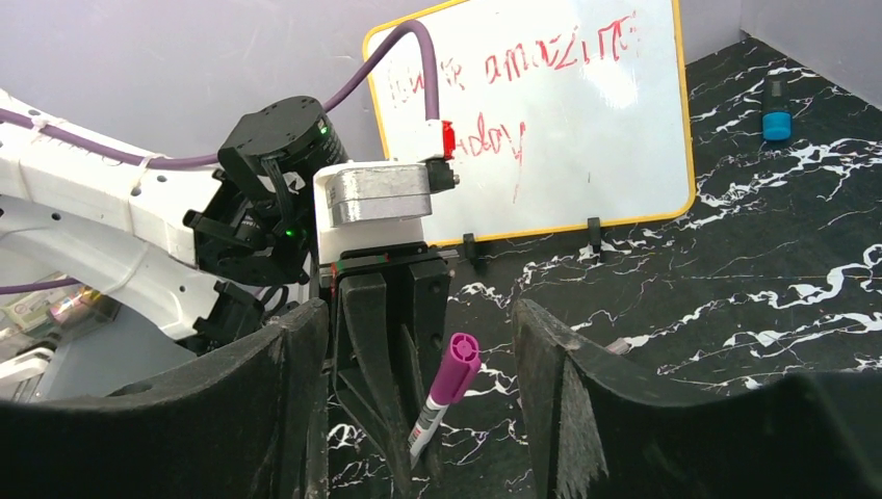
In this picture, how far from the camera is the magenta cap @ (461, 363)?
The depth is 168 millimeters.
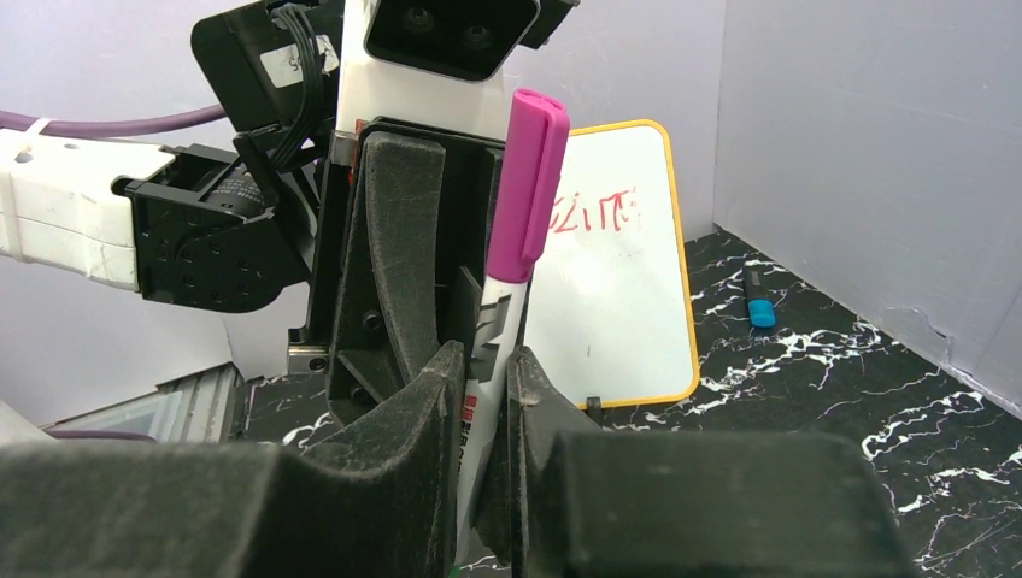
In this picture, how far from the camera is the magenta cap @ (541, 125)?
The depth is 99 millimeters.
